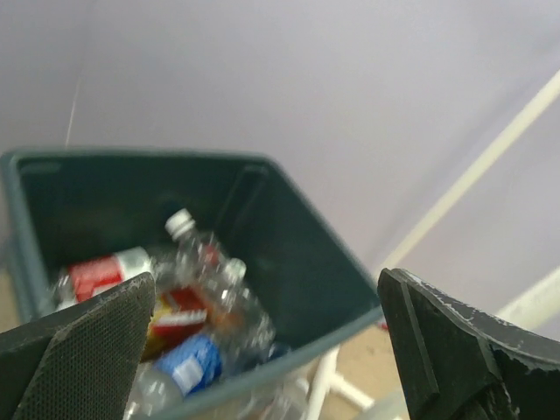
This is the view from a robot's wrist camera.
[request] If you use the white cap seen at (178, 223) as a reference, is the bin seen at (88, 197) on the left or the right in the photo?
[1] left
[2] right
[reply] [1]
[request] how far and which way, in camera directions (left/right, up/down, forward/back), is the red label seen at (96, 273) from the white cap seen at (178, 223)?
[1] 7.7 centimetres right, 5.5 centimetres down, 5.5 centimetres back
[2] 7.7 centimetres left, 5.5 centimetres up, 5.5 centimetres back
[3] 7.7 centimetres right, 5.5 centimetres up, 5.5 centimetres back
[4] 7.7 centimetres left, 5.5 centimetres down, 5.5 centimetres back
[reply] [4]
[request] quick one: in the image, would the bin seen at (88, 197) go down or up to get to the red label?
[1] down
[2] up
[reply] [1]
